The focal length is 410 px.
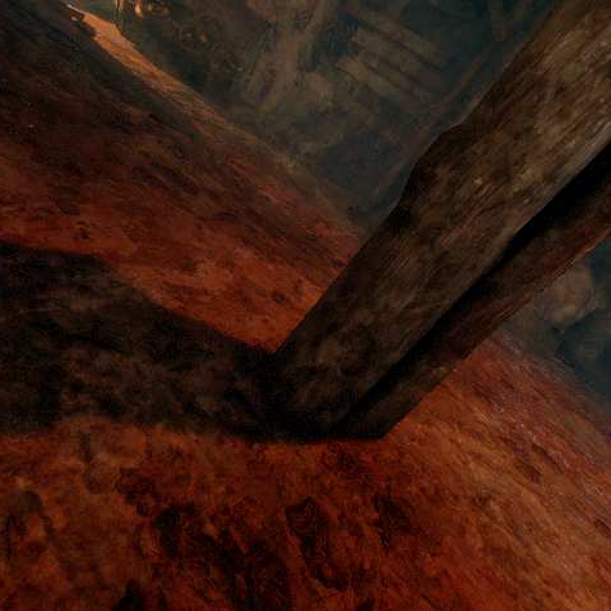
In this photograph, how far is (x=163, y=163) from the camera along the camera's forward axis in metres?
2.54

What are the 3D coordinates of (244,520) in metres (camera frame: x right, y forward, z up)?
(-0.15, 1.02, -0.52)

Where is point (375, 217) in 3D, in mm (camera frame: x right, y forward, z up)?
(1037, 6099, 1326)

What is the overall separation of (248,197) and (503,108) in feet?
7.73

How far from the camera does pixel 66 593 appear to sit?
709mm

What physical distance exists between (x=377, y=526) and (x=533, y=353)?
459 centimetres

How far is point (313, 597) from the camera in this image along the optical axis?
97cm

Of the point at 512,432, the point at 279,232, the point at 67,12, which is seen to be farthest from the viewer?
the point at 67,12

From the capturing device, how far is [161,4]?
16.1 ft

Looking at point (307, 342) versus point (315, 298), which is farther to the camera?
point (315, 298)

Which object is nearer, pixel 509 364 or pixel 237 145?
pixel 509 364

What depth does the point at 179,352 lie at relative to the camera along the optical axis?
4.35ft

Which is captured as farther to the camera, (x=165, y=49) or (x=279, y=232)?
(x=165, y=49)

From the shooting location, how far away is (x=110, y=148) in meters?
2.26

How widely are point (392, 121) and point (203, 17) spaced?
4337mm

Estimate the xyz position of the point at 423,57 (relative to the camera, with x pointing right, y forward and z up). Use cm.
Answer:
(190, 656, 403)

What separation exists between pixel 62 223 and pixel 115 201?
41cm

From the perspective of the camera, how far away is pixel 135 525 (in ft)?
2.79

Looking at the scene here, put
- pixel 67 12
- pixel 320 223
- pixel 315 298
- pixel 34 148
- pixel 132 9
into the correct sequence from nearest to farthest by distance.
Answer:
pixel 34 148 < pixel 315 298 < pixel 320 223 < pixel 67 12 < pixel 132 9

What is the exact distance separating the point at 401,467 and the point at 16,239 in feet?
5.06

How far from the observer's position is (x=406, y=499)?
1435mm

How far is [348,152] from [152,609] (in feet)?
28.2

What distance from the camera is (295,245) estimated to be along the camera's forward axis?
2860 millimetres
